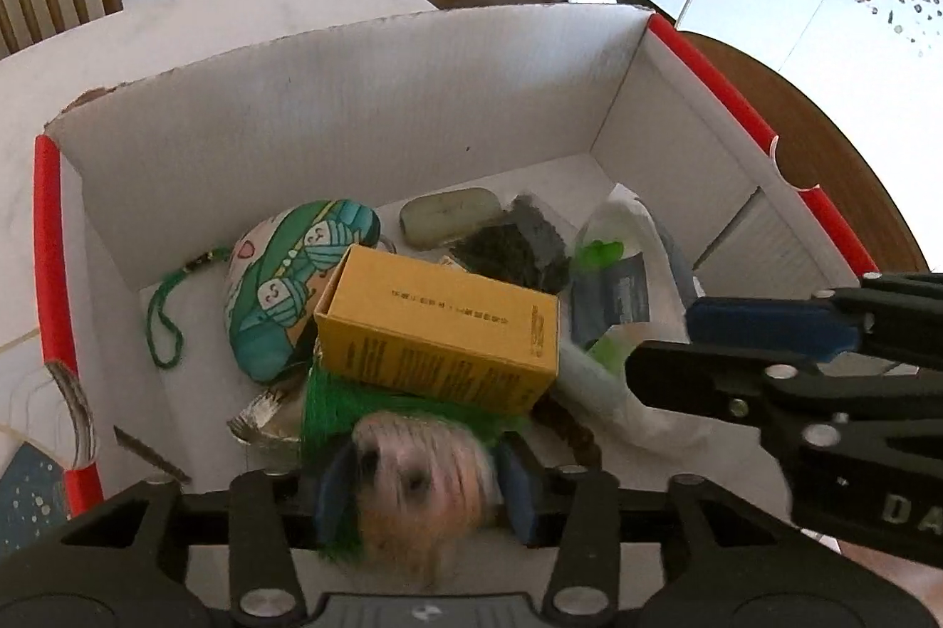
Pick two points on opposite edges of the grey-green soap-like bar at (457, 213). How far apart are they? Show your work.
Real size ≈ 5.1 cm
Endpoints: (401, 231), (499, 201)
Apparent size = √((499 - 401)² + (231 - 201)²) = 102 px
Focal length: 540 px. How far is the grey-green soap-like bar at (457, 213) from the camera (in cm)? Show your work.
Depth = focal length · real size / apparent size = 540 · 5.1 / 102 = 27.0 cm
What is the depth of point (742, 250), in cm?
22.8
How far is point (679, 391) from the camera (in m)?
0.12
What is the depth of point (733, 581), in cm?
5.6
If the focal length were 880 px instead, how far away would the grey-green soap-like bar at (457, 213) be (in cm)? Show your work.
Depth = focal length · real size / apparent size = 880 · 5.1 / 102 = 44.0 cm
